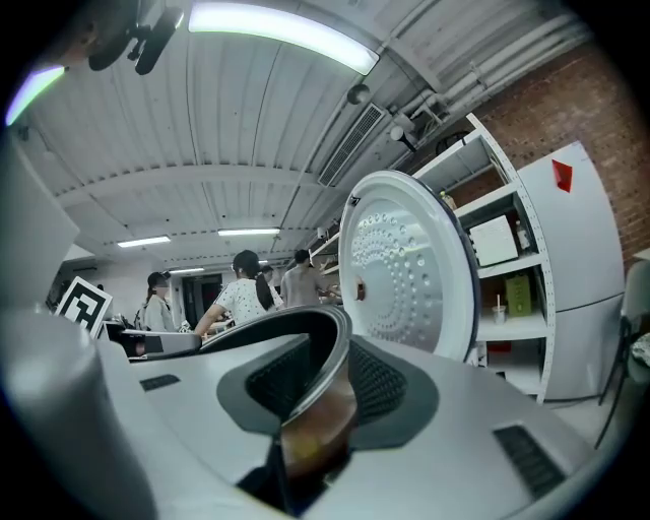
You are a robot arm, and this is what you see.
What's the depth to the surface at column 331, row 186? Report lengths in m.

2.148 m

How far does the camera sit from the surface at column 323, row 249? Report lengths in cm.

255.2 cm

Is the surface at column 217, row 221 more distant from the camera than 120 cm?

yes

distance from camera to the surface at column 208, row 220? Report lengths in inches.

100.5 in

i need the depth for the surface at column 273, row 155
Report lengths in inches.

65.4 in

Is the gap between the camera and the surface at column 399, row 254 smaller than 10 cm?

no

